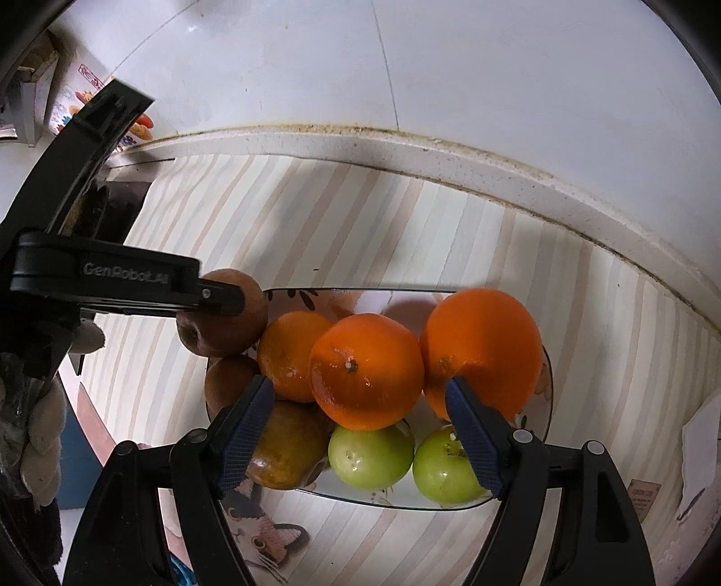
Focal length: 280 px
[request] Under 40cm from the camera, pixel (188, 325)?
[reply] yes
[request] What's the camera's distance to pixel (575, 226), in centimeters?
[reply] 19.9cm
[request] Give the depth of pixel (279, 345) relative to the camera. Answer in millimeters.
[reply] 175mm
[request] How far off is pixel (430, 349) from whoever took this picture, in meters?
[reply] 0.146m
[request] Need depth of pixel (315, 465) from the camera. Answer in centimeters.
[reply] 15.8cm
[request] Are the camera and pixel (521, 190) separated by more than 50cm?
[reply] no
